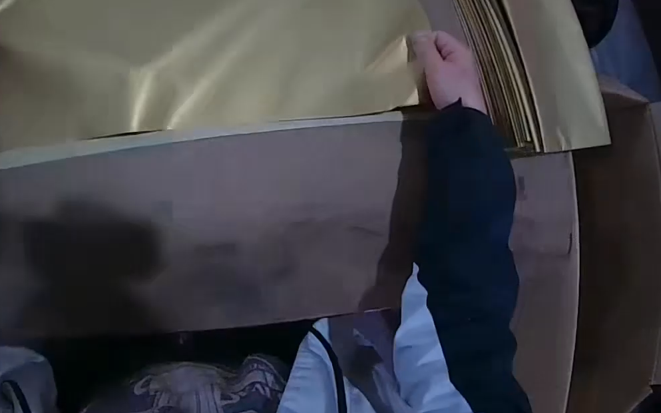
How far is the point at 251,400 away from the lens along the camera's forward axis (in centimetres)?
23.9

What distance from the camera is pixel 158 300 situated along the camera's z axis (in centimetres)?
33.7

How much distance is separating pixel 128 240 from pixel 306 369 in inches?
7.61

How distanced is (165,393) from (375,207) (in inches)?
10.30

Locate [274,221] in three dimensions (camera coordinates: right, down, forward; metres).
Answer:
(-0.051, 0.014, 0.376)

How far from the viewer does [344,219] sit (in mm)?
400

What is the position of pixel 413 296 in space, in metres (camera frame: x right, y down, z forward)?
(0.076, 0.077, 0.353)

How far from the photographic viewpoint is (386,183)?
0.42m

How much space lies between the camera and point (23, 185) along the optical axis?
0.29 metres

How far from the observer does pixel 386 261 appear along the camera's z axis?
1.355 ft

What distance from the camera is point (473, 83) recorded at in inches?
14.72

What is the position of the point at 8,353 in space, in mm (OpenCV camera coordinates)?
(-295, 143, 279)

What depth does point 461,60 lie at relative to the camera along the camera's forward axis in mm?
378

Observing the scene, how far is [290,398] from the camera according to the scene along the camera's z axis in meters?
0.24

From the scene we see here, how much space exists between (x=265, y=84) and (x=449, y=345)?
0.923ft
